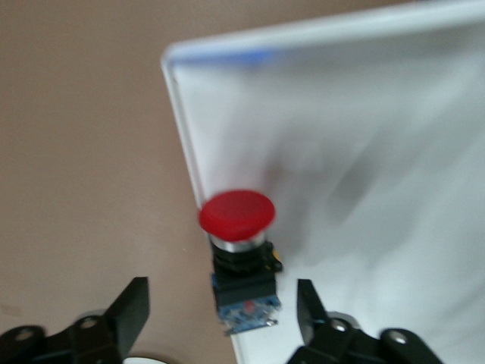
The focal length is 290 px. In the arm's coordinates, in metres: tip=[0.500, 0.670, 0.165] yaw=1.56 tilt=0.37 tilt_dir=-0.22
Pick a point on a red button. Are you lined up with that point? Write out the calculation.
Red button: at (235, 215)
Where the gripper would land: (239, 200)
Offset right in the image ≈ -0.002 m
Offset up in the image ≈ -0.005 m
Image right, in the arm's axes = (cos(yaw), sin(yaw)) = (cos(1.56), sin(1.56)) = (0.011, 1.000)
Image up, in the arm's axes = (-sin(yaw), cos(yaw)) = (-1.000, 0.011)
Move = offset right × image right + offset up × image up = -0.002 × (0.011, 1.000) + (-0.005) × (-1.000, 0.011) = (0.005, -0.002) m
New position = tip + move = (0.500, 0.670) + (0.005, -0.002) = (0.505, 0.668) m
Distance to move = √(0.005² + (-0.002)²) = 0.005 m
Lined up (within 0.02 m)? 0.005 < 0.02, so yes
